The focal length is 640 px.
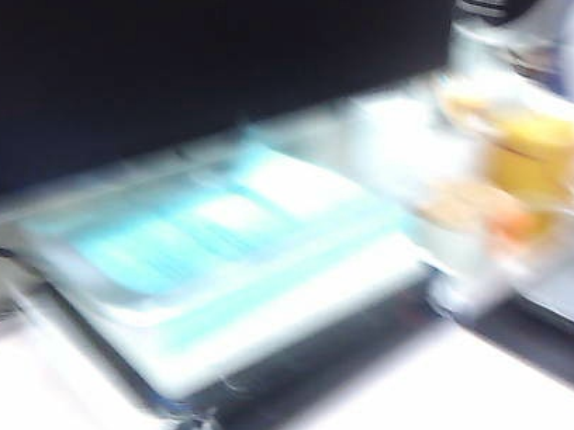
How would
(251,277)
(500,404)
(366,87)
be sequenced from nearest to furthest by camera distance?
(251,277) < (500,404) < (366,87)

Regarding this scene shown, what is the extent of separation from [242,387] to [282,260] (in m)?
0.088

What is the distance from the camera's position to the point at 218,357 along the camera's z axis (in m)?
0.411

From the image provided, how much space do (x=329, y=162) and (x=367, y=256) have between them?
0.264m

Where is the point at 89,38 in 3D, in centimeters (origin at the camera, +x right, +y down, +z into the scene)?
(-11.0, -9.9, 35.0)

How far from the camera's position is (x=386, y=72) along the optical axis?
55.8 cm

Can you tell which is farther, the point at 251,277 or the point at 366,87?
the point at 366,87

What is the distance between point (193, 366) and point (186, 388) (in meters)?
0.014

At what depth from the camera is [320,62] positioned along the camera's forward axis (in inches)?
19.38

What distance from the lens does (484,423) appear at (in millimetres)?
457

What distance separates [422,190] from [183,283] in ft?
0.894

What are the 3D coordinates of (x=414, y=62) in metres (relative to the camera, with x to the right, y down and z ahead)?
(0.116, -0.139, 0.581)

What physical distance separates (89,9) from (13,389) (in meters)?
0.276

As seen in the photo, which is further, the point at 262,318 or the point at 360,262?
the point at 360,262

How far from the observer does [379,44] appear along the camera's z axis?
0.535 metres

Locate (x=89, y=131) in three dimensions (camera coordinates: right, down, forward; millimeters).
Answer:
(-117, -50, 372)

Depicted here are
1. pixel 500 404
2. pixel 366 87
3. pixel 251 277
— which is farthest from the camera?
pixel 366 87

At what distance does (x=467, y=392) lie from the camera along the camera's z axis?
0.482 m

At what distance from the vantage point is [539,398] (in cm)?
48.2

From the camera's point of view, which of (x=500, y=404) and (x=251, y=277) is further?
(x=500, y=404)

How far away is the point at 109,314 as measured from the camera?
38.6 centimetres

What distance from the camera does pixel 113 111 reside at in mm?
379

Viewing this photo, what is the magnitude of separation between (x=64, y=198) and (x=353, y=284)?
234 mm
